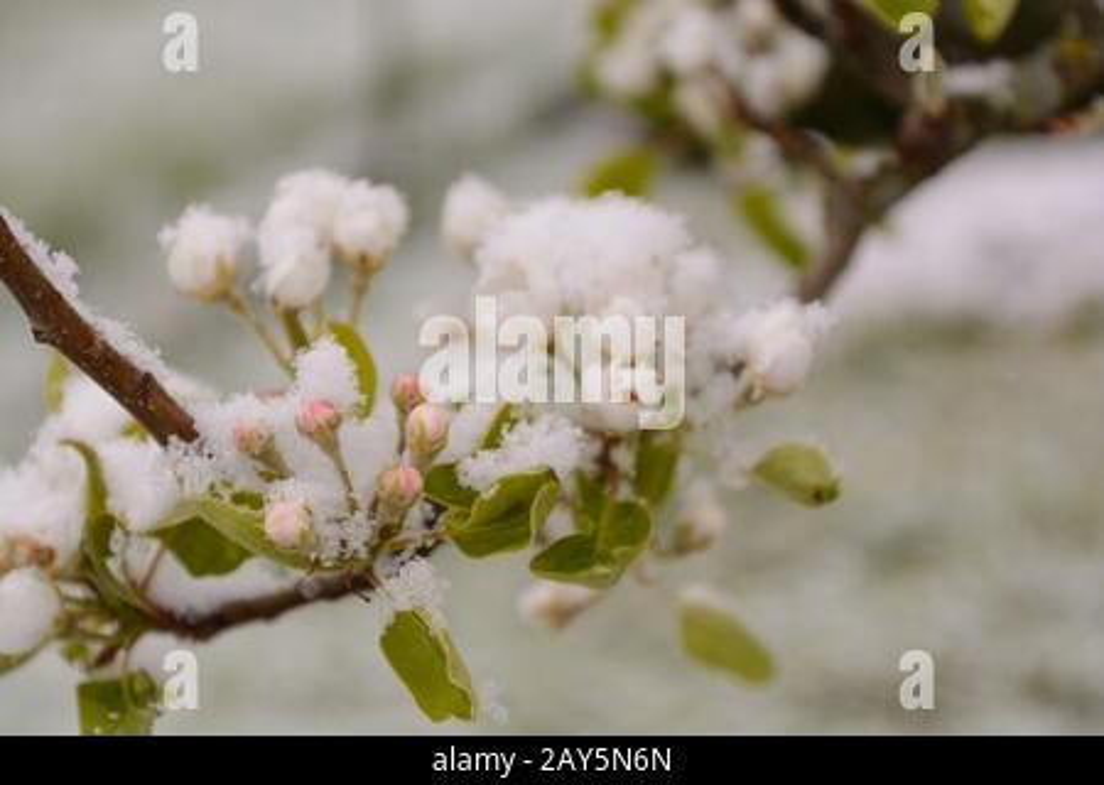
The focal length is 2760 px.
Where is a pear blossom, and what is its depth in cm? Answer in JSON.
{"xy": [204, 251], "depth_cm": 44.6}
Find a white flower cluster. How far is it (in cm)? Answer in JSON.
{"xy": [641, 283], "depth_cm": 44.2}
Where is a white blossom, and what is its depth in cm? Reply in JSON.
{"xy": [778, 344], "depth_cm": 43.7}
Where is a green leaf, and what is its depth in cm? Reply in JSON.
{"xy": [101, 540], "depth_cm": 42.5}
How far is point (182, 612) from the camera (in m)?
0.445
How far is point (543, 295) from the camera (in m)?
0.438
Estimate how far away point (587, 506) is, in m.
0.440
